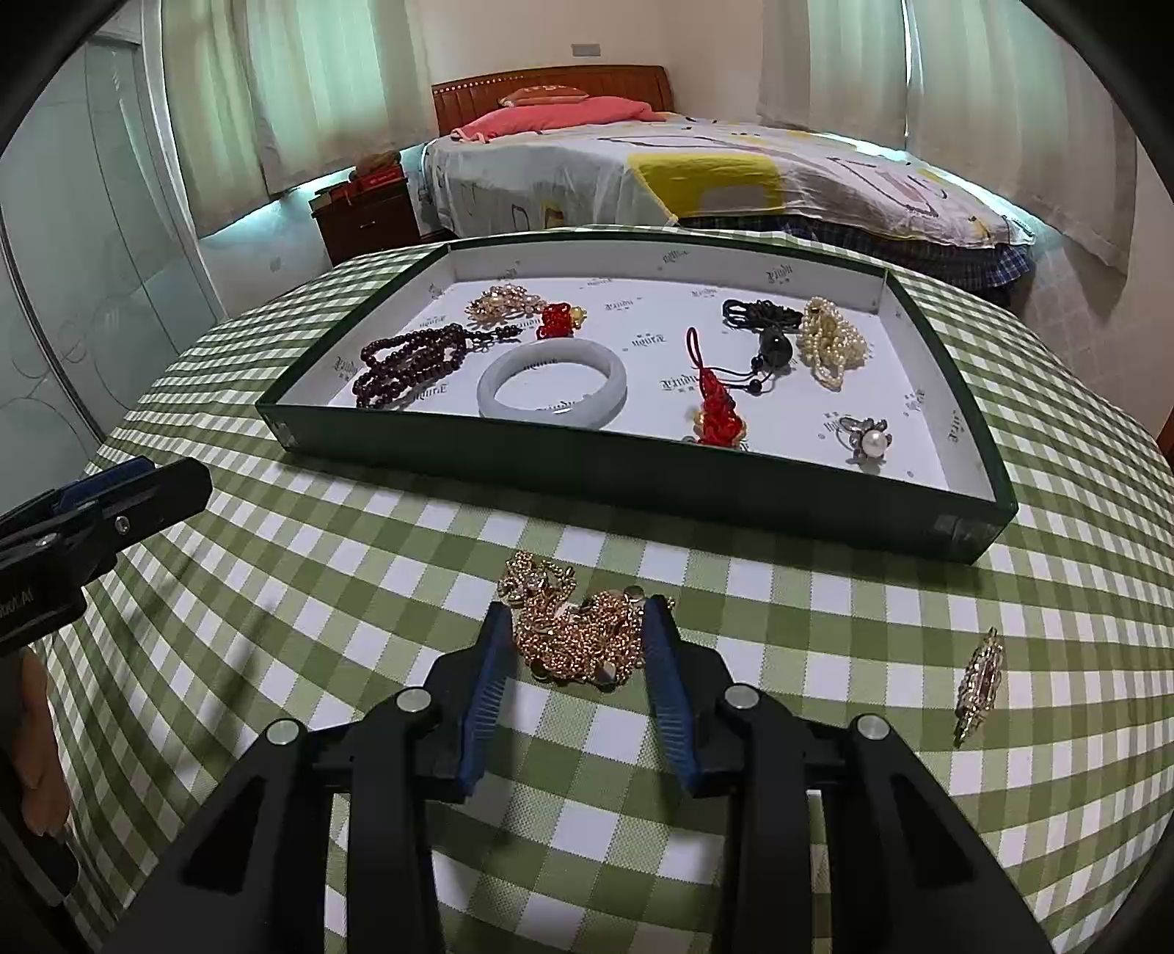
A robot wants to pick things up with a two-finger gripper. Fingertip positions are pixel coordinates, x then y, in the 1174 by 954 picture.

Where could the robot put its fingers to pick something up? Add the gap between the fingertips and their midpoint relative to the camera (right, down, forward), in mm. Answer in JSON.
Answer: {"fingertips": [[826, 429], [902, 469]], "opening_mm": 38, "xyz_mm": [122, -23, 159]}

